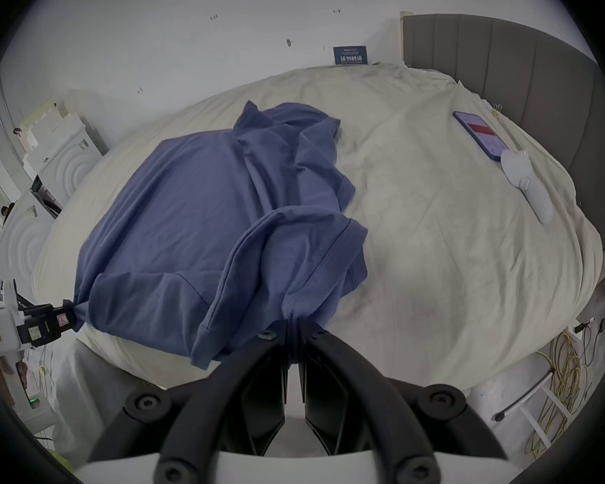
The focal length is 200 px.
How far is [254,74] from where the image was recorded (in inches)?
31.94

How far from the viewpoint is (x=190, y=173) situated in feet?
1.011

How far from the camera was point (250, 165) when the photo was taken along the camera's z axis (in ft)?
0.824

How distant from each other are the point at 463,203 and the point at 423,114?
24.1cm

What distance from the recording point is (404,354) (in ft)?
0.423

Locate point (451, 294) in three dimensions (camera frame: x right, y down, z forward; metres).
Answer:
(0.131, 0.047, 0.140)

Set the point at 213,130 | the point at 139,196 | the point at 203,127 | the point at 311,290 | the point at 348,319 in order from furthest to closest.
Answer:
the point at 203,127 > the point at 213,130 > the point at 139,196 > the point at 348,319 > the point at 311,290

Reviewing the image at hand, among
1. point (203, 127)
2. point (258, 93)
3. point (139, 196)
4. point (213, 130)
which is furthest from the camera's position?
point (258, 93)

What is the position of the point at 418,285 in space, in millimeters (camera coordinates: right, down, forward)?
(101, 39, 153)

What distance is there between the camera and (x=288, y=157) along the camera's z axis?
0.836ft

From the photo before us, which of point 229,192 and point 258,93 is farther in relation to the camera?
point 258,93

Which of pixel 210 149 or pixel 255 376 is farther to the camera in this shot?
pixel 210 149

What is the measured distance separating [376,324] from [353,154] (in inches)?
8.65

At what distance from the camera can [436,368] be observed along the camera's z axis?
0.374 ft

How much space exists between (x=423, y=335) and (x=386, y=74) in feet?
2.561

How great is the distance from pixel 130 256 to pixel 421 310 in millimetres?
382

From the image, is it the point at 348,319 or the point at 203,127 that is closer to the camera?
the point at 348,319

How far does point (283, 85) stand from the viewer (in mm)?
557

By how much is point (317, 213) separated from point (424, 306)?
0.389ft

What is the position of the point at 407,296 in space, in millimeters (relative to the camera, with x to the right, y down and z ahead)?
(90, 47, 151)

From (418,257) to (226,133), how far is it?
39.3cm

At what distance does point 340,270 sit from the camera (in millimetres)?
134

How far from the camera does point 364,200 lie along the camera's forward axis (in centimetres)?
21.2
